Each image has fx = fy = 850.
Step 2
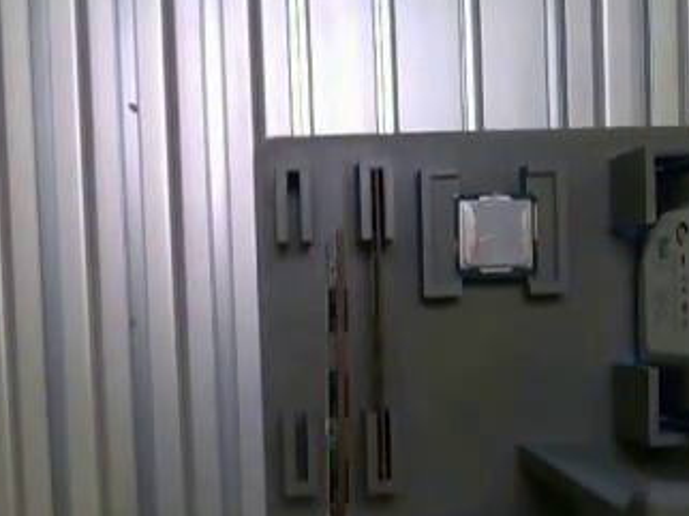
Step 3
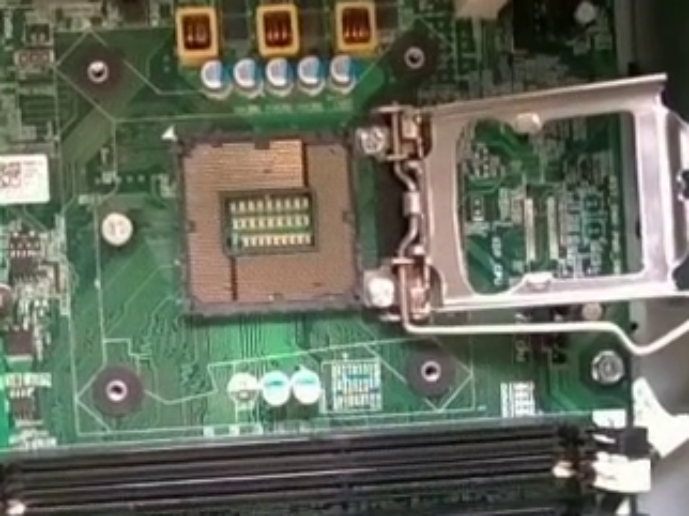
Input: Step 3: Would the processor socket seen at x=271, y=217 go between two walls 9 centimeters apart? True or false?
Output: true
